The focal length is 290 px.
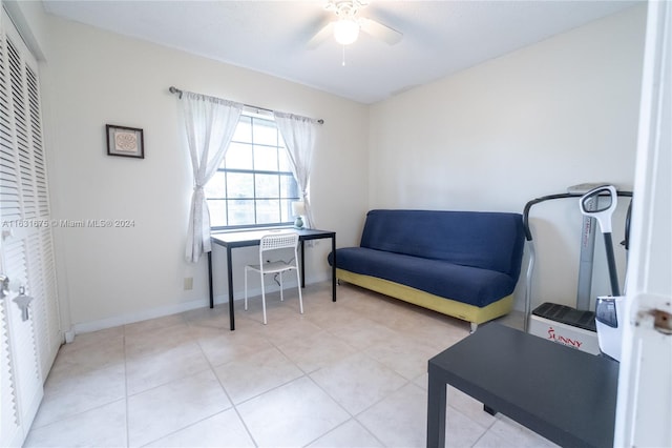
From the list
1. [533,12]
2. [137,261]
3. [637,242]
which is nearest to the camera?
[637,242]

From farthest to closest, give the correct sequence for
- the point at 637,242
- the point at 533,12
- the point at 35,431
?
the point at 533,12
the point at 35,431
the point at 637,242

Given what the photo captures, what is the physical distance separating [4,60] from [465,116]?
3.51m

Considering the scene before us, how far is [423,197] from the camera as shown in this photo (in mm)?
3641

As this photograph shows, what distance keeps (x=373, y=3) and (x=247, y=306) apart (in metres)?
2.80

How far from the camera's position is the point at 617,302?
46.3 inches

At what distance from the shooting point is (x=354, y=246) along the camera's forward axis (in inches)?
168

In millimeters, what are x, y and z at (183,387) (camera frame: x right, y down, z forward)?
(-907, 970, 1739)

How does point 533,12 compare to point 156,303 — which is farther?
point 156,303

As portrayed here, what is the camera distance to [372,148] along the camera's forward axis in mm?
4285

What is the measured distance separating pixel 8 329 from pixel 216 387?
992 mm

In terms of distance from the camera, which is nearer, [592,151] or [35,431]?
[35,431]

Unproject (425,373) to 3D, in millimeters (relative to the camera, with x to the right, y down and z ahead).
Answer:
(571, 951, 1861)

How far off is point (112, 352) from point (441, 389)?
2264 millimetres

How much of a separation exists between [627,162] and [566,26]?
1198 mm

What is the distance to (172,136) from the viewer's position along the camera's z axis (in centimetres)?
272

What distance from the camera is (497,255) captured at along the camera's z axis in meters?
2.66

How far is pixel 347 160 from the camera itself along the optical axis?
160 inches

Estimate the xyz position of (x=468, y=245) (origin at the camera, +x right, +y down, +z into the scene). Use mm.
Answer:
(1299, 210, 2863)

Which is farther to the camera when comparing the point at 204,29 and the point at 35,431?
the point at 204,29

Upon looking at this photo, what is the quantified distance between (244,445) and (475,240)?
97.0 inches

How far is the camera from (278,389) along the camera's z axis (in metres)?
1.72

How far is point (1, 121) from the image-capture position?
1.36 meters
